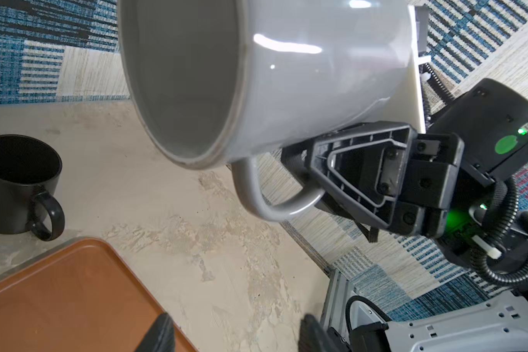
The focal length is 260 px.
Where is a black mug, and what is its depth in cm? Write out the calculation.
Pixel: (14, 185)
Edge pixels: (18, 234), (21, 135)
Size in pixels = sqrt((21 - 18)**2 + (234 - 135)**2) = 99 px
Actual size ~ 12.3 cm
Distance from the camera = focal length * actual size / size in pixels = 260 * 12.3 / 99 = 32.3 cm
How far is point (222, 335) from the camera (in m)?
0.432
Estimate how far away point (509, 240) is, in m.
0.242
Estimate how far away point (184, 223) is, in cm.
53.9
